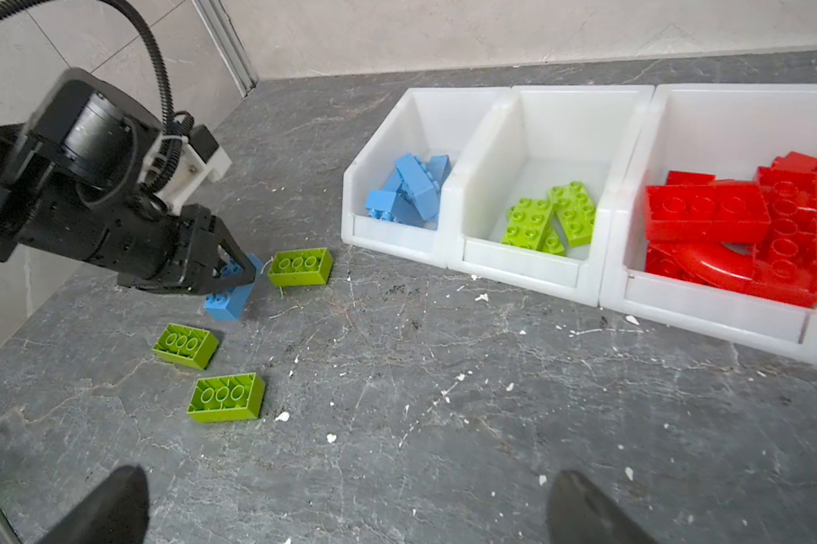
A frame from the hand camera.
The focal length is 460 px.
If I tell a helper to swap the green lego at 527,216 with the lime green studded plastic brick at 227,398, in which direction would they carry the lime green studded plastic brick at 227,398 across the image, left or right? Return JSON.
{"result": "right"}
If the lime green studded plastic brick at 227,398 is struck on the side facing away from the green lego at 527,216, which way does it get knocked from the camera's view, right or left? Return JSON.
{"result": "right"}
If this photo were rotated 90 degrees counterclockwise, would the blue brick at 218,312 end up nearer the bottom or top? Return JSON.
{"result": "bottom"}
If fog creeps into the image from the top edge, which of the green lego at 527,216 or the blue brick at 218,312 is swallowed first? Return JSON.
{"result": "the green lego"}
Which edge of the blue brick at 218,312, left or right as the camera sees it, should a person grab to hold it at the end farthest from the gripper? Return JSON.
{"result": "left"}
